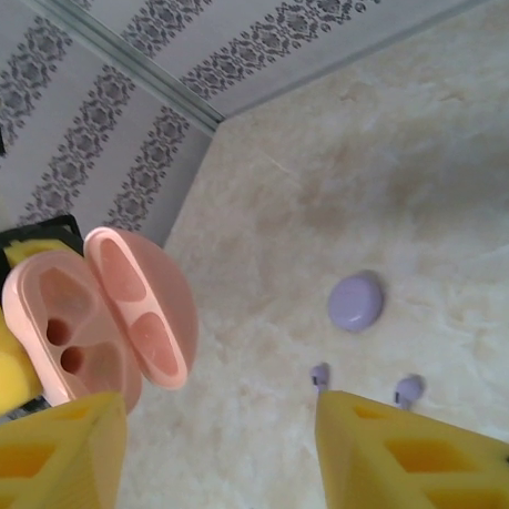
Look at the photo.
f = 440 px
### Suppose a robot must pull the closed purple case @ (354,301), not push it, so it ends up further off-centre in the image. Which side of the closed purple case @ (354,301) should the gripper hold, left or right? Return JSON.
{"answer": "right"}

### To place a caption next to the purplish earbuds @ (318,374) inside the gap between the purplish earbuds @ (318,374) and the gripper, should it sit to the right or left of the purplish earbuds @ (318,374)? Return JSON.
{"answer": "left"}

